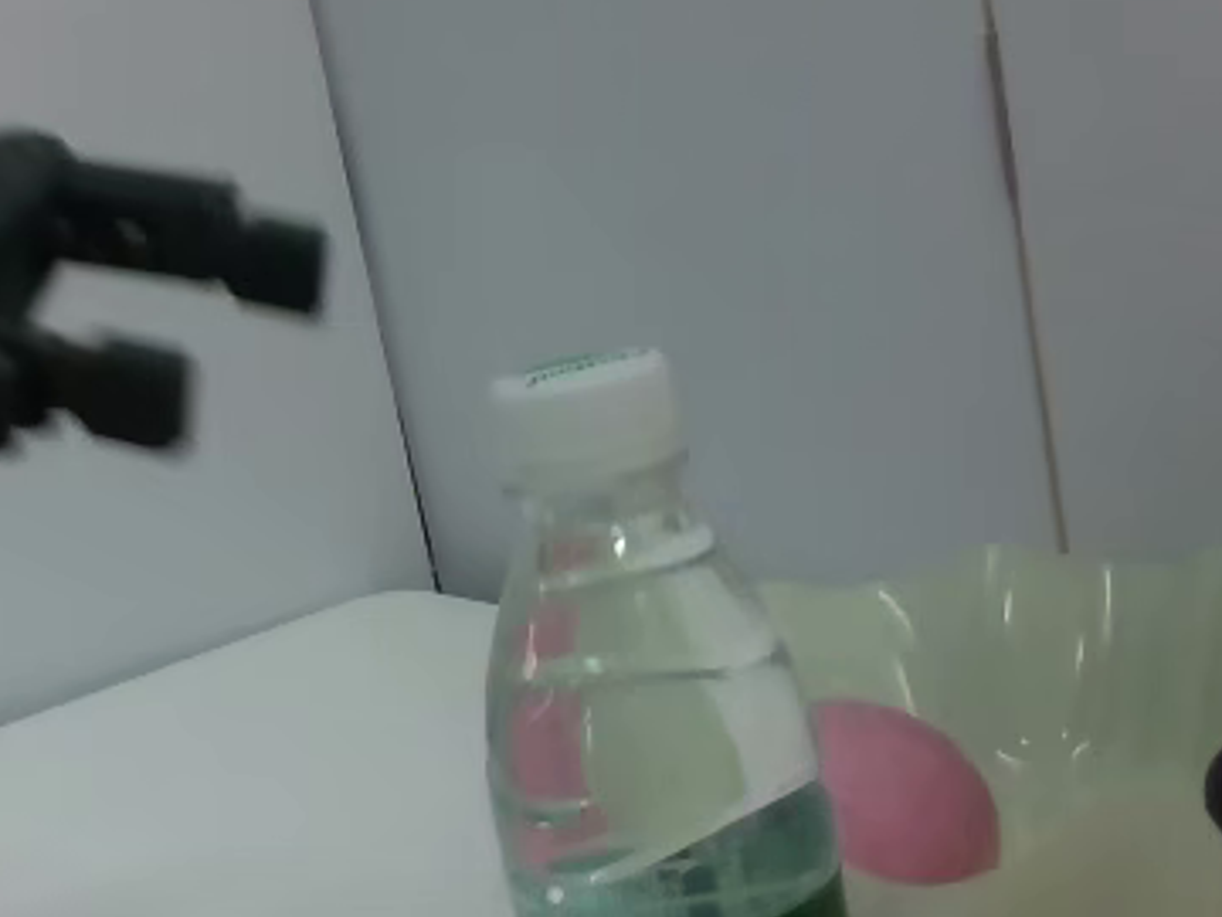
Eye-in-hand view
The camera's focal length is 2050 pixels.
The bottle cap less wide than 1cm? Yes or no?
no
